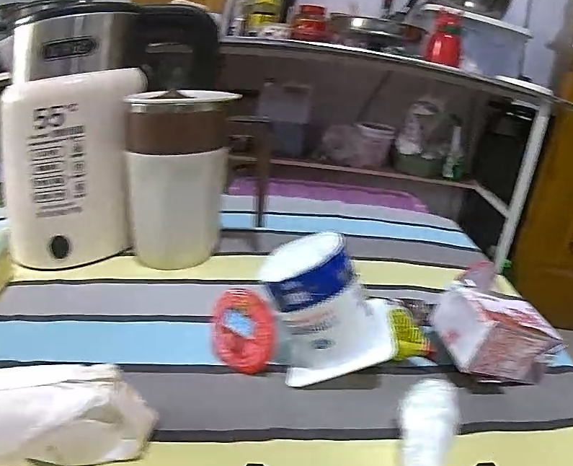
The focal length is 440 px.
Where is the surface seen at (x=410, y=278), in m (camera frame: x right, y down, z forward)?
(0.105, 0.038, 0.366)

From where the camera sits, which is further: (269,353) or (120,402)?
(269,353)

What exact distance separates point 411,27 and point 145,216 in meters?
0.865

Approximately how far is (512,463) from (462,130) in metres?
1.216

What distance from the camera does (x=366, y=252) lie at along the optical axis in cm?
41.0

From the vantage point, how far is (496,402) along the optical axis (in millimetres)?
228

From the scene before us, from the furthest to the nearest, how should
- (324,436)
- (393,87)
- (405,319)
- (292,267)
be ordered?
(393,87) → (405,319) → (292,267) → (324,436)

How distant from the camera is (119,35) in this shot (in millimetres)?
333

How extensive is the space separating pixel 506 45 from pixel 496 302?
1.115 meters

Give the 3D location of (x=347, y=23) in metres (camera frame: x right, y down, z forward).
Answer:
(0.117, -0.509, 0.973)

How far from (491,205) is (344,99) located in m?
0.560

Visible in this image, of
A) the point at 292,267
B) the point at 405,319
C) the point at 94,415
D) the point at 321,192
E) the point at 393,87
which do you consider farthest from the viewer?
the point at 393,87

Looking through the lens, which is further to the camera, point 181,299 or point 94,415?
point 181,299

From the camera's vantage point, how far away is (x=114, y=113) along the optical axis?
0.331 meters

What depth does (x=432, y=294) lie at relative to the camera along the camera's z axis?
1.131 ft

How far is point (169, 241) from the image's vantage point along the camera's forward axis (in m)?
0.345

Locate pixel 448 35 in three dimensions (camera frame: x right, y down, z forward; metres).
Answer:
(0.341, -0.485, 0.923)

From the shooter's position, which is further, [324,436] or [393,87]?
[393,87]

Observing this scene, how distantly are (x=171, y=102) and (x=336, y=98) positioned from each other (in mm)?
1139

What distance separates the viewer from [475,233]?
132.2cm

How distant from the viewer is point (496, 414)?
21.7 cm

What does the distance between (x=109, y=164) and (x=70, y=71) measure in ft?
0.292

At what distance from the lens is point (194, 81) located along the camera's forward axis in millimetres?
382
